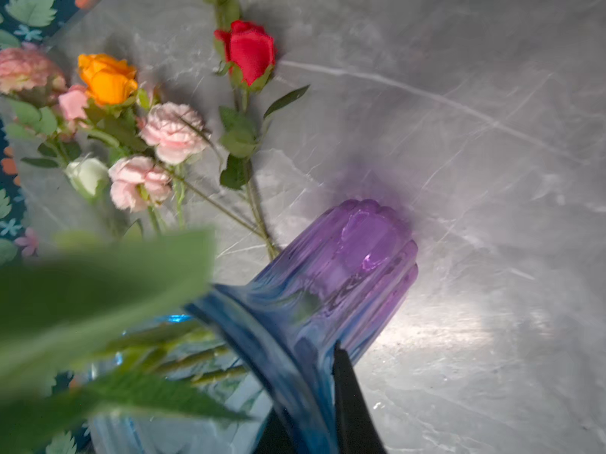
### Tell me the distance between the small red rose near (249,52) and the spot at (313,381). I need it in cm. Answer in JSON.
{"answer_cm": 27.8}

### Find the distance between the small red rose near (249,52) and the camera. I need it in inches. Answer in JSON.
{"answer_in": 9.9}

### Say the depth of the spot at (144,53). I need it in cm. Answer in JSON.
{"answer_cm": 36.1}

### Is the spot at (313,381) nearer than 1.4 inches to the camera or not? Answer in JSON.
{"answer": false}

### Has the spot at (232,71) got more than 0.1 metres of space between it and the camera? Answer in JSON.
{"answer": true}

